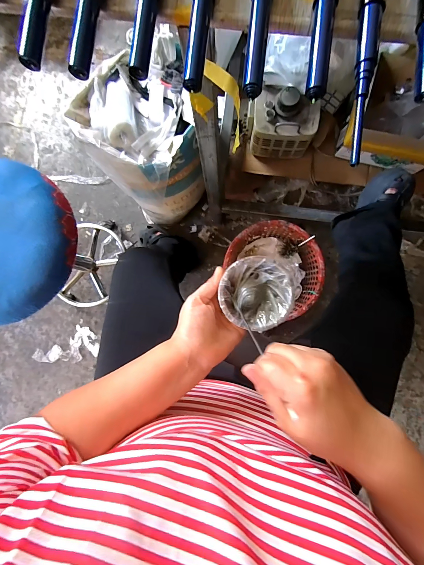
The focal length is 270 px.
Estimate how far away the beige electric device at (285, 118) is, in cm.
81.3
